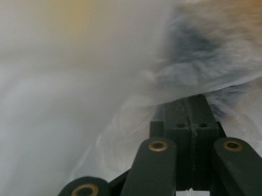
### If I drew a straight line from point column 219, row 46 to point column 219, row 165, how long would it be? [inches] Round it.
3 inches.

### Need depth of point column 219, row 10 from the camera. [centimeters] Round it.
12 centimeters.

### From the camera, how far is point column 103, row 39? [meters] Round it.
0.20 meters.

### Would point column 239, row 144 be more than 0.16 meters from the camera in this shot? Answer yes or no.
No.

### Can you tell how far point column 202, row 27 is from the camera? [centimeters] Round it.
12 centimeters.

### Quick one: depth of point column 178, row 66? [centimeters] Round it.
13 centimeters.

